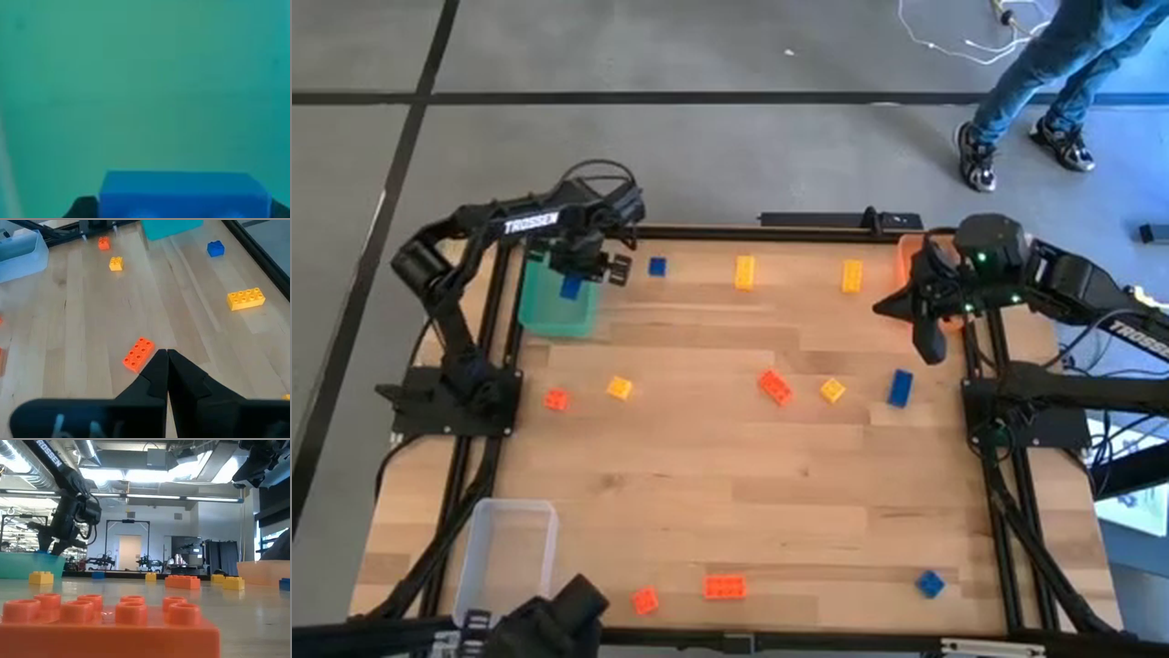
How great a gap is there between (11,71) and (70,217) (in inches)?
3.75

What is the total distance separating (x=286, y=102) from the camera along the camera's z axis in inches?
5.77

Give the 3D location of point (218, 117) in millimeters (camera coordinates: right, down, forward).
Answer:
(23, 3, 154)

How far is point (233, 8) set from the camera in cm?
14.6

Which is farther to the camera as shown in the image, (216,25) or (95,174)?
(95,174)

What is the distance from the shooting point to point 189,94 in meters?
0.156

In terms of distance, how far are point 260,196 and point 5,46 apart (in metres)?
0.118

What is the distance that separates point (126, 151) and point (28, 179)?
0.042 metres

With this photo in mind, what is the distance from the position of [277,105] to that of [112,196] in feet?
0.260

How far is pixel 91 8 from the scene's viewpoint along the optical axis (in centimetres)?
16.0

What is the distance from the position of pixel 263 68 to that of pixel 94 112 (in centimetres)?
5.8

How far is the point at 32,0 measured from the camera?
0.545ft

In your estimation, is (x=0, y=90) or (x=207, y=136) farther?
(x=0, y=90)

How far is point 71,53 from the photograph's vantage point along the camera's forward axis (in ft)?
0.545

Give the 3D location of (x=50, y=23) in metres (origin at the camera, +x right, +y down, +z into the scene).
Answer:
(-0.032, -0.029, 0.166)

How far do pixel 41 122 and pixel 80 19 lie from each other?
0.040 m

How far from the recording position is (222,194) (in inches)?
3.32

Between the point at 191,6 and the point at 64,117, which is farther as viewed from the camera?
the point at 64,117

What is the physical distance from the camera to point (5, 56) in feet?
0.568

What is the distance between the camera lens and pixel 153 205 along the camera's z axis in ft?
0.277

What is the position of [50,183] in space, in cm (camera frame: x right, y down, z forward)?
(-3.5, 2.8, 18.0)
